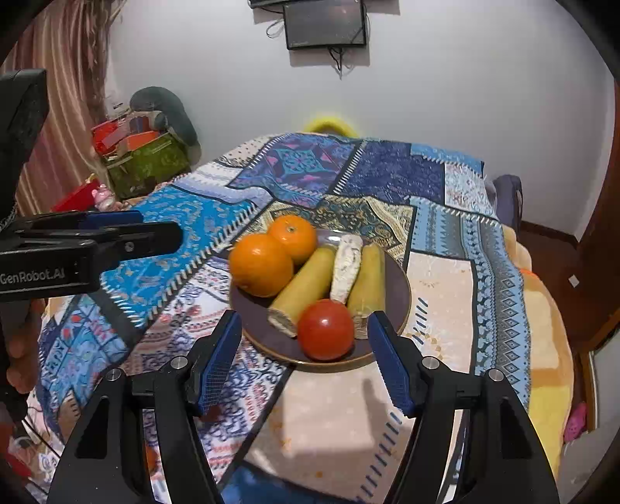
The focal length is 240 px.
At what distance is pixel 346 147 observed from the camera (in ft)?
1.738

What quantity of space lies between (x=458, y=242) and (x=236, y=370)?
1.138 ft

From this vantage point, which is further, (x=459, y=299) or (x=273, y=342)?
(x=459, y=299)

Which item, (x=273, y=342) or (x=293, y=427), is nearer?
(x=293, y=427)

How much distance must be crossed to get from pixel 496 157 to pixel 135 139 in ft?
6.892

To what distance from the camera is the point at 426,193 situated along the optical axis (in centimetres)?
38.7

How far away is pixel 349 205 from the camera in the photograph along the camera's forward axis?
0.390 metres

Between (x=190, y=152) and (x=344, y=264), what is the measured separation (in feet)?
5.468

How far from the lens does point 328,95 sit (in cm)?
104.7

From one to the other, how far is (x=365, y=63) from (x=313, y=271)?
47.33 inches

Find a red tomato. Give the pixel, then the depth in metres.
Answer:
[326, 330], 0.173 metres

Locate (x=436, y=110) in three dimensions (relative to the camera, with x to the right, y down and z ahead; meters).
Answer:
(0.692, -0.756, 0.926)

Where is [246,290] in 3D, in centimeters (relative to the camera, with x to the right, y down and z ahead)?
(-5.7, 3.4, 23.7)

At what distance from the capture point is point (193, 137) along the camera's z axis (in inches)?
52.41

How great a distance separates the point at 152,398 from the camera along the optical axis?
60 mm

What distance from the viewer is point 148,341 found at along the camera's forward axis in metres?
0.217

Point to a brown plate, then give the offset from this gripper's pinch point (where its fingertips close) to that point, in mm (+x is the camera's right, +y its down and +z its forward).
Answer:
[399, 287], offset (102, -4, 112)

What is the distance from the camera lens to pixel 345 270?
0.222m

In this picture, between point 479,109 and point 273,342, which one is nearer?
point 273,342
